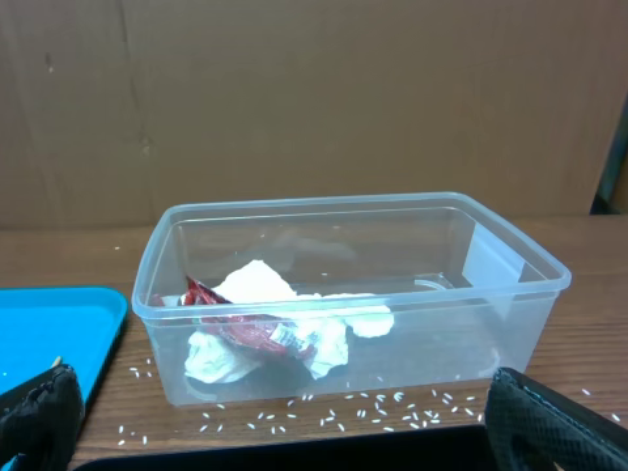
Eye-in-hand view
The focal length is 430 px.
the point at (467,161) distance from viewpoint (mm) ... 635
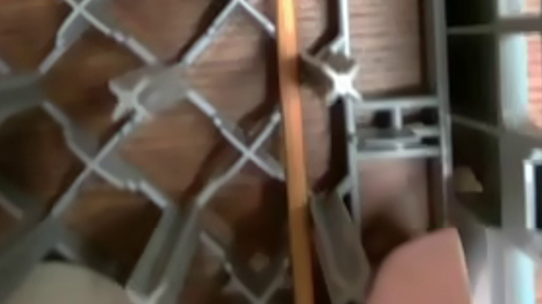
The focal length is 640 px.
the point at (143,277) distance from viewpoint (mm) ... 176
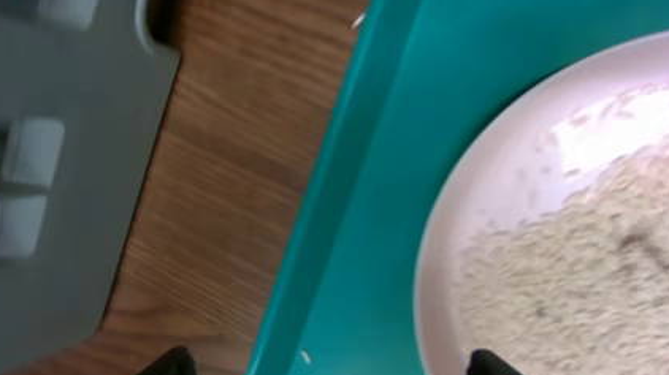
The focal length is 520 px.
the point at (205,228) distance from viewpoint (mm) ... 249
